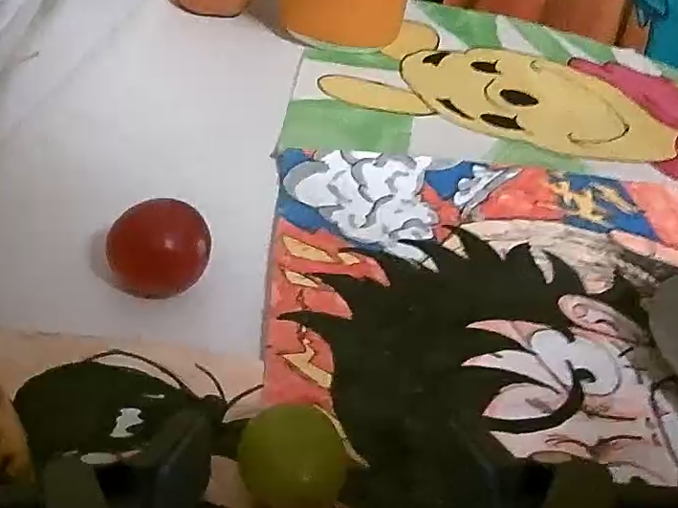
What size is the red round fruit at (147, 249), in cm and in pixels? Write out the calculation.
Actual size ≈ 3.2 cm
Edge pixels: (106, 257), (211, 239)
Apparent size = √((211 - 106)² + (257 - 239)²) = 107 px
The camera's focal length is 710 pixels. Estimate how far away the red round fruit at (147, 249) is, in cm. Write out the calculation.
Depth = focal length · actual size / apparent size = 710 · 3.2 / 107 = 21.2 cm
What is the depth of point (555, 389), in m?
0.207
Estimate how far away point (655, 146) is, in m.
0.374
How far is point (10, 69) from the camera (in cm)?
27.8
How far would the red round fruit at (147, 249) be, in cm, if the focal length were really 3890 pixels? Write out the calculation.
Depth = focal length · actual size / apparent size = 3890 · 3.2 / 107 = 116.3 cm
